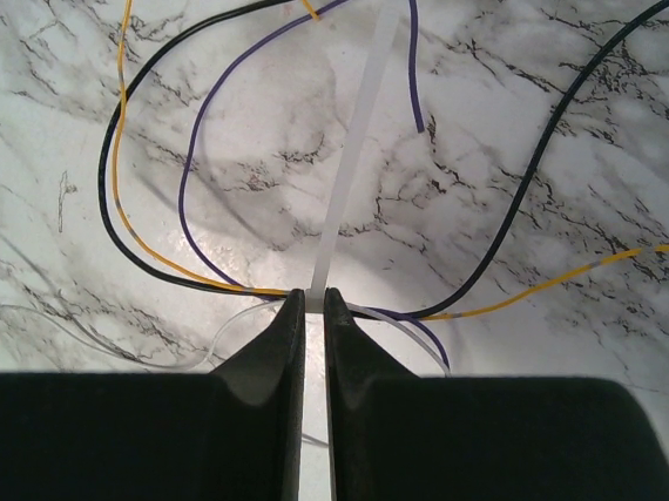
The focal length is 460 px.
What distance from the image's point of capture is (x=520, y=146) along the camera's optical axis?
16.2 cm

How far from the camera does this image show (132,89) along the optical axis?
191mm

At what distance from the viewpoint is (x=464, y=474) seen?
0.030 metres

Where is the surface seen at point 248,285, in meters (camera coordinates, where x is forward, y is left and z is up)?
(0.195, 0.036, -0.015)

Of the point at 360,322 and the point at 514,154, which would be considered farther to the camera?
the point at 360,322

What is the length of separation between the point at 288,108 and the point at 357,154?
0.033 m

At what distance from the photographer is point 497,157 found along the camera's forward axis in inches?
6.47

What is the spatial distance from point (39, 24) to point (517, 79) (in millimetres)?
199

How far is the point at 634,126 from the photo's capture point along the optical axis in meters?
0.153

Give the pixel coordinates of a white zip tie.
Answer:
(349,158)

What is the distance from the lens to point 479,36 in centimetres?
15.9

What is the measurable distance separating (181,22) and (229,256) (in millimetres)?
96

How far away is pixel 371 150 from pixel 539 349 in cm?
9.7

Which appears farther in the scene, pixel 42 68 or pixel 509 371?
pixel 42 68

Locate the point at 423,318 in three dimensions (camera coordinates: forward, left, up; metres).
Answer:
(0.181, -0.034, -0.026)

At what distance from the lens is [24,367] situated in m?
0.231

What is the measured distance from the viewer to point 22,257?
0.219 m
